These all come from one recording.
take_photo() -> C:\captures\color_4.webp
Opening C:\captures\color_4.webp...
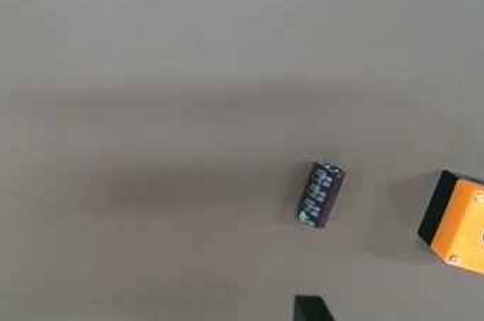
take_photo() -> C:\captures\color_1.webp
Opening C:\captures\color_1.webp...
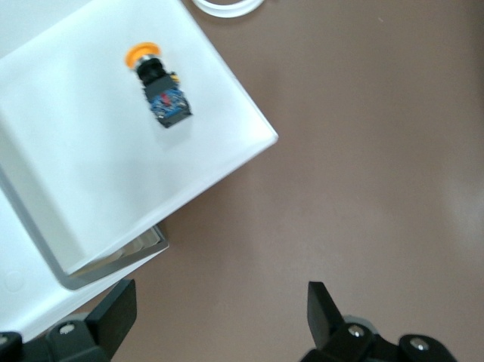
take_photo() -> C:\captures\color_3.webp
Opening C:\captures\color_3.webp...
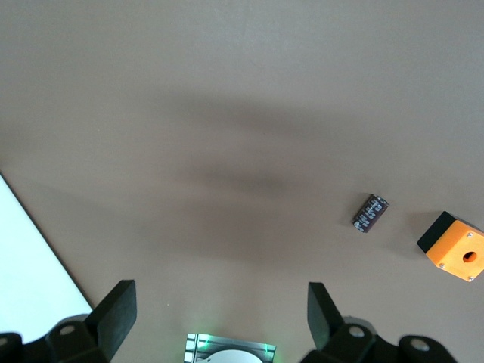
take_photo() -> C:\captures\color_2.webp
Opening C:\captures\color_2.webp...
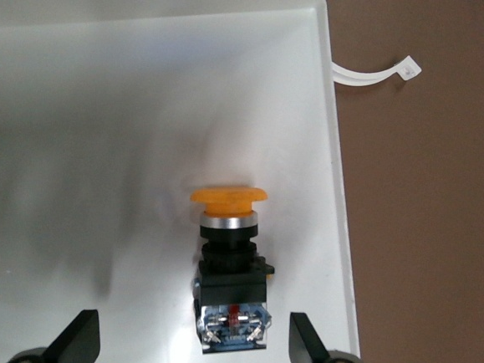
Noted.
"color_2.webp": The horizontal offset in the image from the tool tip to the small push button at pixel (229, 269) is 1.6 cm to the right.
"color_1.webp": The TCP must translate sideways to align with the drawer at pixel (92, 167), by 15.0 cm to the left.
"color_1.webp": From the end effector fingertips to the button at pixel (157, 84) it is 21.4 cm.
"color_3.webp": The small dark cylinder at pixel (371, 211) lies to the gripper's right.
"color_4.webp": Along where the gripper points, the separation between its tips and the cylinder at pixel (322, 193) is 37.3 cm.
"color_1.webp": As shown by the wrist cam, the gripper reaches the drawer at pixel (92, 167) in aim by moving up.
